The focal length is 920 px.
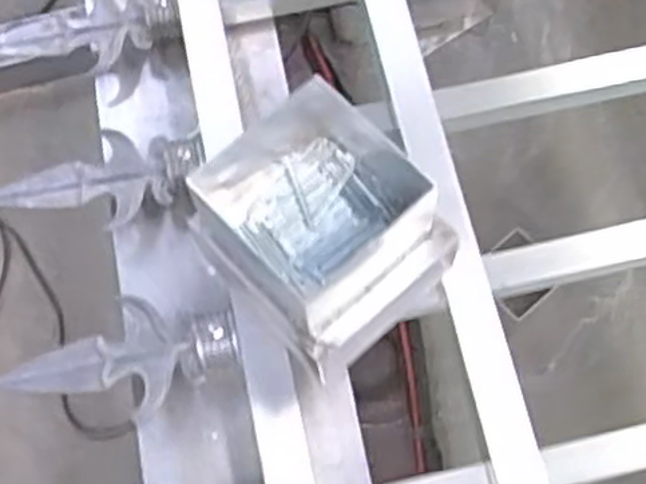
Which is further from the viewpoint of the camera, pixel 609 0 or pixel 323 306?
pixel 609 0

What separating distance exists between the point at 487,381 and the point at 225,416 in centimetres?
17.7

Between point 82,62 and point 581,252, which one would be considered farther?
point 82,62

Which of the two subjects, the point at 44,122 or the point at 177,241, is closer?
the point at 177,241

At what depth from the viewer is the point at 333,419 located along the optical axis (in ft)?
2.002

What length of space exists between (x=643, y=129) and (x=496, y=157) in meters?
0.219

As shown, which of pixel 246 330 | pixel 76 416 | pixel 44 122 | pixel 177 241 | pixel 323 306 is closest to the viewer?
pixel 323 306

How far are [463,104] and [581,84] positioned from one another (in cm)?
8.8

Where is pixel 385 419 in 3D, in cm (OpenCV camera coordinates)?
(8.5, 23.8, 122.9)

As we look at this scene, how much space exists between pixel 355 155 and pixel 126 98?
0.773 feet

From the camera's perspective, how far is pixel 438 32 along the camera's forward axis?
1.421 m

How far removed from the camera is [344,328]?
539 mm

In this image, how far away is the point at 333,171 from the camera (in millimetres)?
566

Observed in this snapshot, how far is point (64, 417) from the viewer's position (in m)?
1.268

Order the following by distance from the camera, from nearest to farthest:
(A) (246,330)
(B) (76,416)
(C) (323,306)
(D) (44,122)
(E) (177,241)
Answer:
(C) (323,306) < (A) (246,330) < (E) (177,241) < (B) (76,416) < (D) (44,122)

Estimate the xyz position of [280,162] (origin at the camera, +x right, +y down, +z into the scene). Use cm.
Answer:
(-2.7, -4.9, 56.9)

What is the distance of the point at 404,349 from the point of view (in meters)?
1.231

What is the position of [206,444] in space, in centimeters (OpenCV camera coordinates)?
(-7.8, 13.5, 61.5)

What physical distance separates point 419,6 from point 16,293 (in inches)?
29.42

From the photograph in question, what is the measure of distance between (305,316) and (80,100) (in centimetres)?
95.4

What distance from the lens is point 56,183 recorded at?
2.158 feet

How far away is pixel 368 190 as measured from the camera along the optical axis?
0.560 metres

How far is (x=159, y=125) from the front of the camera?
0.691 metres
